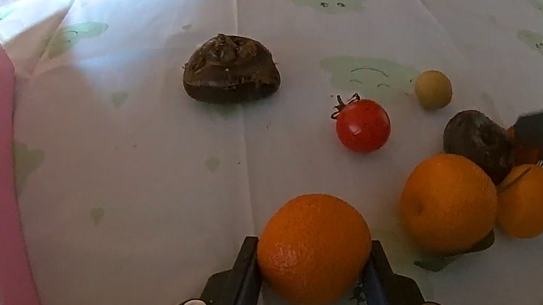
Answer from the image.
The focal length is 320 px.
Hey, which is nearer the camera, the dark brown fruit at 229,67 or the orange at 314,245?

orange

What's the z-distance of the red tomato at 364,127 from the camera? Report lengths in mm.

144

narrower than 53 mm, the orange at 314,245? (yes/no)

Yes.

